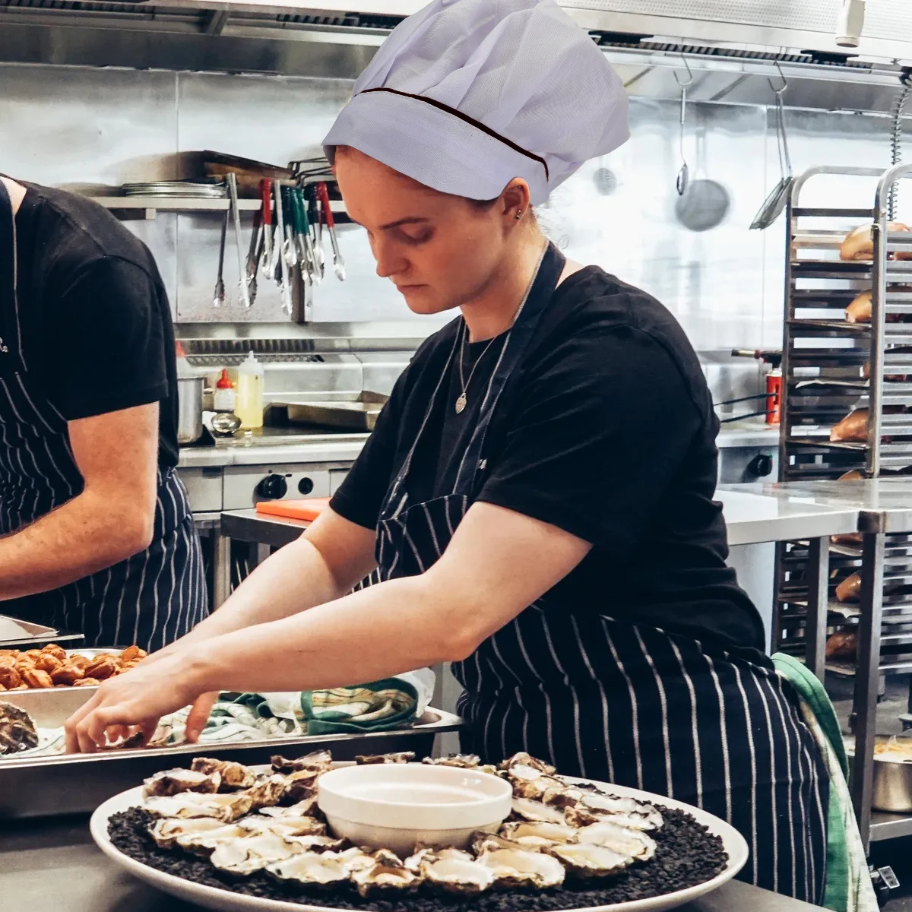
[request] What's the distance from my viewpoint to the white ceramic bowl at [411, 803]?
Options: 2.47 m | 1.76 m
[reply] 1.76 m
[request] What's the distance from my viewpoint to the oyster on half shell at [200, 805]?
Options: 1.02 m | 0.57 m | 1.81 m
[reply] 1.81 m
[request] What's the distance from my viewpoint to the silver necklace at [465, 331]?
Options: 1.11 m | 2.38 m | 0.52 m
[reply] 2.38 m
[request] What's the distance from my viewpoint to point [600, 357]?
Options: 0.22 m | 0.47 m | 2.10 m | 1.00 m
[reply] 2.10 m
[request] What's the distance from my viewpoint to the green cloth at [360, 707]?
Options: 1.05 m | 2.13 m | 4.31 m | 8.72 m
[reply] 2.13 m
